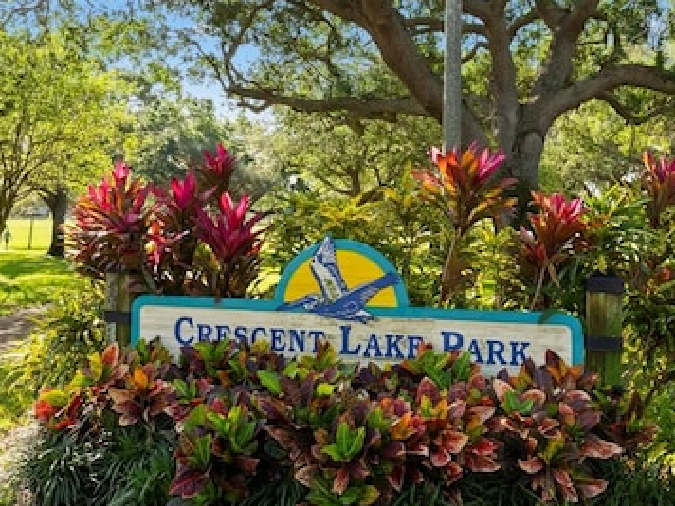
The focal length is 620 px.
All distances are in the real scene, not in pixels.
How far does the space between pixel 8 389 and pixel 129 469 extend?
8.57 ft

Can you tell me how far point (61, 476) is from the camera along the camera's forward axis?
316cm

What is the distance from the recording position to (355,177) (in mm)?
17502

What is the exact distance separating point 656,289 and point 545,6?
6.96 m

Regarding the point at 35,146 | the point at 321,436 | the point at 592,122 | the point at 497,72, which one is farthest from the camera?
the point at 592,122

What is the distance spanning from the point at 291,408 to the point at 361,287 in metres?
0.79

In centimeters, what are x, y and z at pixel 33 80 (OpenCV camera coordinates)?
(-507, -289, 1028)

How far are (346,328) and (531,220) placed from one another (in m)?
1.11

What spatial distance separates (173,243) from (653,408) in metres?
2.59

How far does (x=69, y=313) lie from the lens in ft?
14.1

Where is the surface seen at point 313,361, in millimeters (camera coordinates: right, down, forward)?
(-114, 523, 3099)

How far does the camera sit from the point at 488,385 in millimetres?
2969

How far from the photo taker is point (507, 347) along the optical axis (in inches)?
121

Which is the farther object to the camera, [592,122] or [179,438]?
[592,122]

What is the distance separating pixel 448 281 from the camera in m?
3.43

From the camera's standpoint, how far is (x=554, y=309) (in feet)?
10.0

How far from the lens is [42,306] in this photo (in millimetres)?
10359

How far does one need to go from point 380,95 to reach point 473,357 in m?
8.56

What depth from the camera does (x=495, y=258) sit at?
10.9 feet

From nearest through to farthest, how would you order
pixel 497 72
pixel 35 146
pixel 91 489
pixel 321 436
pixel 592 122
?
1. pixel 321 436
2. pixel 91 489
3. pixel 497 72
4. pixel 35 146
5. pixel 592 122

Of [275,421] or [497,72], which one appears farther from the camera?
[497,72]

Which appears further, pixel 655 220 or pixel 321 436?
pixel 655 220

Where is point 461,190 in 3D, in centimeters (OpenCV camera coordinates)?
(66, -33, 325)
